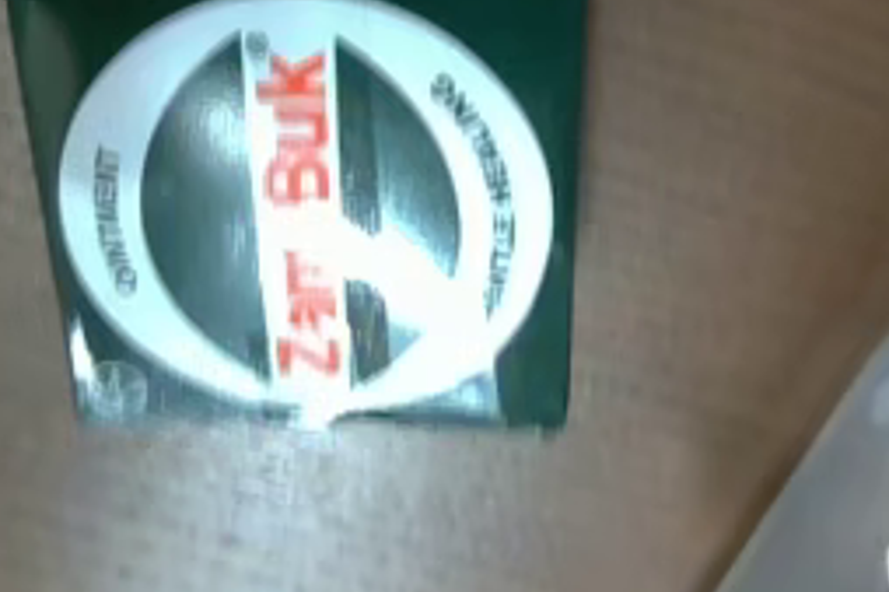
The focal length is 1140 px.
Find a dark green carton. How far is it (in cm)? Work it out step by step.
Location: (299, 57)
Edges: (33, 157), (575, 157)
Span in pixels = 575 - 33 = 542 px
Actual span ≈ 5.9 cm
Distance from the camera = focal length * actual span / span in pixels = 1140 * 5.9 / 542 = 12.4 cm
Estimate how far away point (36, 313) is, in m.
0.169
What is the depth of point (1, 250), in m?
0.163
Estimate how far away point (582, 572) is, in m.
0.190
